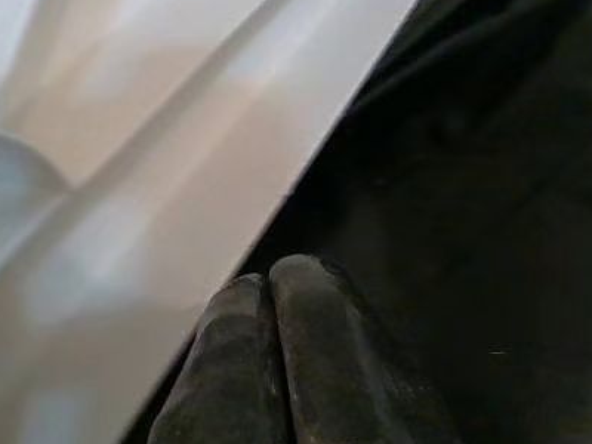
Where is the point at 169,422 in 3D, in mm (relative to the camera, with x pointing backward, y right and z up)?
(-66, -14, -22)

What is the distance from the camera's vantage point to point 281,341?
7.3cm

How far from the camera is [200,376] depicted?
68mm

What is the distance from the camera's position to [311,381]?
6.4 cm

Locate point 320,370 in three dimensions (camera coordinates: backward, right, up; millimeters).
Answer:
(-65, 3, -16)

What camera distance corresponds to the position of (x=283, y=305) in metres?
0.077

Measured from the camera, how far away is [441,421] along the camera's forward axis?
68 mm

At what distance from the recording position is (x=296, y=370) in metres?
0.067

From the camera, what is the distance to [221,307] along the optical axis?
0.082 m

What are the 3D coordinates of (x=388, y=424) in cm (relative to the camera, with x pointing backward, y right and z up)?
(-6.1, 0.9, -2.0)

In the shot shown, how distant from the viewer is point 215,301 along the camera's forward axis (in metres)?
0.087

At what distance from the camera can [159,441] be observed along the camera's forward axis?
65 millimetres
